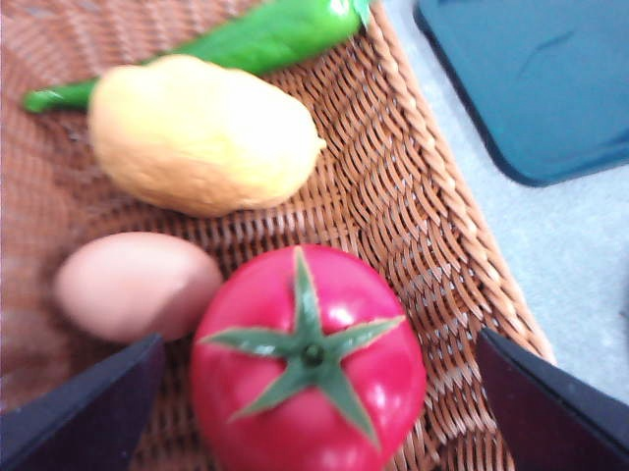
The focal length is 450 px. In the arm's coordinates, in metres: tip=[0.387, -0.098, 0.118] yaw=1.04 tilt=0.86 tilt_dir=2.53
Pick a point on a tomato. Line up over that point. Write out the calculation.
Tomato: pixel (309, 373)
Going straight down, the gripper lands at: (322, 350)
Offset right in the image: about -0.005 m
Offset up in the image: about -0.006 m
Image right, in the arm's axes = (cos(yaw), sin(yaw)) = (cos(1.04), sin(1.04)) = (0.506, 0.862)
Image up, in the arm's axes = (-sin(yaw), cos(yaw)) = (-0.862, 0.506)
Move = offset right * image right + offset up * image up = -0.005 * (0.506, 0.862) + (-0.006) * (-0.862, 0.506) = (0.003, -0.007) m
Goal = tip + move = (0.387, -0.098) + (0.003, -0.007) = (0.390, -0.105) m
Distance to move = sqrt(0.003^2 + (-0.007)^2) = 0.008 m
Lined up before the move (within 0.02 m)? 0.008 < 0.02, so yes
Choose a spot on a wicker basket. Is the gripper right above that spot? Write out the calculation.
Wicker basket: pixel (385, 198)
Going straight down, the gripper lands at: (322, 350)
Offset right in the image: about 0.034 m
Offset up in the image: about 0.083 m
Image right, in the arm's axes = (cos(yaw), sin(yaw)) = (cos(1.04), sin(1.04)) = (0.506, 0.862)
Image up, in the arm's axes = (-sin(yaw), cos(yaw)) = (-0.862, 0.506)
Move = offset right * image right + offset up * image up = 0.034 * (0.506, 0.862) + 0.083 * (-0.862, 0.506) = (-0.054, 0.071) m
Goal = tip + move = (0.387, -0.098) + (-0.054, 0.071) = (0.333, -0.027) m
Distance to move = sqrt((-0.054)^2 + 0.071^2) = 0.089 m
Lined up (within 0.02 m)? 0.089 >= 0.02, so no
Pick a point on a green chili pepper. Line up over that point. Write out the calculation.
Green chili pepper: pixel (280, 33)
Going straight down, the gripper lands at: (322, 350)
Offset right in the image: about -0.019 m
Offset up in the image: about 0.150 m
Image right, in the arm's axes = (cos(yaw), sin(yaw)) = (cos(1.04), sin(1.04)) = (0.506, 0.862)
Image up, in the arm's axes = (-sin(yaw), cos(yaw)) = (-0.862, 0.506)
Move = offset right * image right + offset up * image up = -0.019 * (0.506, 0.862) + 0.150 * (-0.862, 0.506) = (-0.139, 0.060) m
Goal = tip + move = (0.387, -0.098) + (-0.139, 0.060) = (0.248, -0.038) m
Distance to move = sqrt((-0.139)^2 + 0.060^2) = 0.151 m
Lined up before the move (within 0.02 m)? 0.151 >= 0.02, so no
